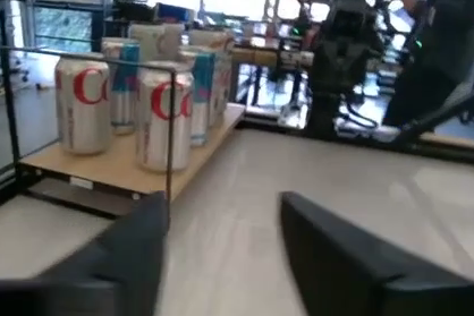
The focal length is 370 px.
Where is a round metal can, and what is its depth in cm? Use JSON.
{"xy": [197, 56], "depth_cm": 48.0}
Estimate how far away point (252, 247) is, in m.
0.400
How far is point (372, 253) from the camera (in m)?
0.067
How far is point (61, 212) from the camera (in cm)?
42.9
